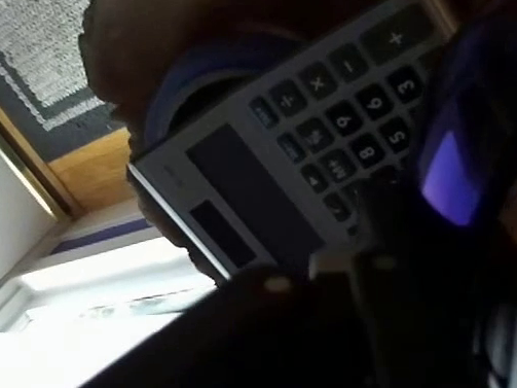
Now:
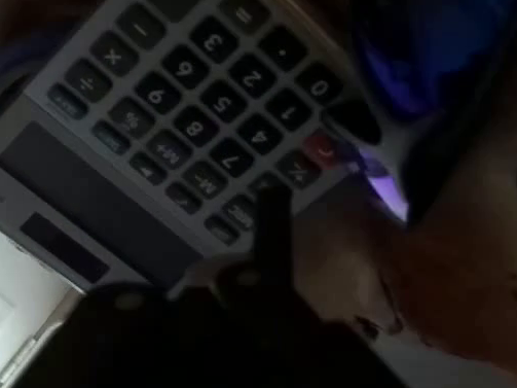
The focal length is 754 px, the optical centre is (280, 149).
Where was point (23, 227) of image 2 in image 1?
[192, 211]
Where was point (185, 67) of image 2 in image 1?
[375, 102]
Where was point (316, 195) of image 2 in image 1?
hidden
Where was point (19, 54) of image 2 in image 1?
[219, 60]
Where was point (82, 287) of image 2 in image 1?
[229, 269]
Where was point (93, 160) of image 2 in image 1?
[269, 164]
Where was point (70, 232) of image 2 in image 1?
[230, 218]
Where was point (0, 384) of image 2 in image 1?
out of view
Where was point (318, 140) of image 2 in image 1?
hidden
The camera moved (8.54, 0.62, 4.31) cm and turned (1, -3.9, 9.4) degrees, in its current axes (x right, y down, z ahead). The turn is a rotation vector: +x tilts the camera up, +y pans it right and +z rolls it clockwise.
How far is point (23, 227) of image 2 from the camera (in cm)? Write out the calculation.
In image 1: (192, 211)
Lens distortion: small
With the camera's turn undone = (192, 211) rotated by (-1, 3.9, -9.4) degrees = (256, 233)
Disparity in x = 256 - 23 = 233 px
Pixels from centre = 256 - 280 = -24 px
Depth = (focal length * move right - pixels from centre * move ahead) / disparity = (754 * 8.54 - (-24) * 4.31) / 233 = (6439.16 - (-103.44)) / 233 = 6542.6 / 233 = 28.1 cm
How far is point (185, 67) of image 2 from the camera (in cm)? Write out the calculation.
In image 1: (375, 102)
Lens distortion: small
With the camera's turn undone = (375, 102) rotated by (-1, 3.9, -9.4) degrees = (419, 95)
Disparity in x = 419 - 185 = 234 px
Pixels from centre = 419 - 280 = 139 px
Depth = (focal length * move right - pixels from centre * move ahead) / disparity = (754 * 8.54 - 139 * 4.31) / 234 = (6439.16 - 599.09) / 234 = 5840.07 / 234 = 25.0 cm
